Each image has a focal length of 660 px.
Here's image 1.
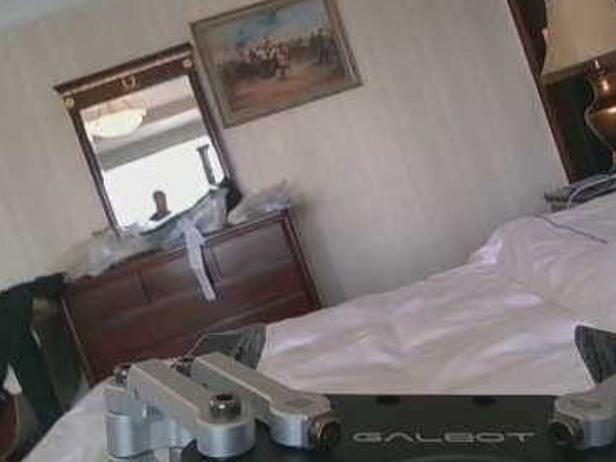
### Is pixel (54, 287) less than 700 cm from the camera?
Yes

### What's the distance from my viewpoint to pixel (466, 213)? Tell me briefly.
Pixel (466, 213) lies at roughly 371 cm from the camera.

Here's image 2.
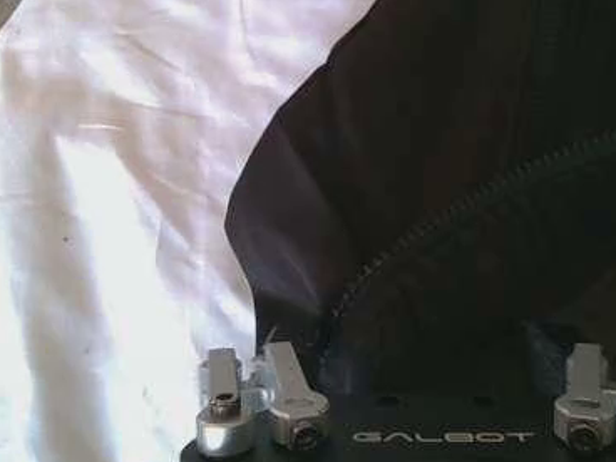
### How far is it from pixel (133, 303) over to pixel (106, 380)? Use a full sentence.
A string stretched from pixel (133, 303) to pixel (106, 380) would measure 3 cm.

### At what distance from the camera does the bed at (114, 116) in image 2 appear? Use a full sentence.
The bed at (114, 116) in image 2 sits 33 cm from the camera.

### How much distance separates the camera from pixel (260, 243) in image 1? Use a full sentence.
The distance between the lens and pixel (260, 243) in image 1 is 325 cm.

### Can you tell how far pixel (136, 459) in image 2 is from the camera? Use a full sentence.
The estimated depth of pixel (136, 459) in image 2 from the camera is 27 cm.

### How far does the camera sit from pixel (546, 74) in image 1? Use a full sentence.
The estimated depth of pixel (546, 74) in image 1 from the camera is 246 cm.

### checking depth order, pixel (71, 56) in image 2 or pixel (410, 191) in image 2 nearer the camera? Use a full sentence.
Between pixel (71, 56) in image 2 and pixel (410, 191) in image 2, the lens is nearest to pixel (410, 191) in image 2.

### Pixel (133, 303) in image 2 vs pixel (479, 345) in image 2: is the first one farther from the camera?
Yes

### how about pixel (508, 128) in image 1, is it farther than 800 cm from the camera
No

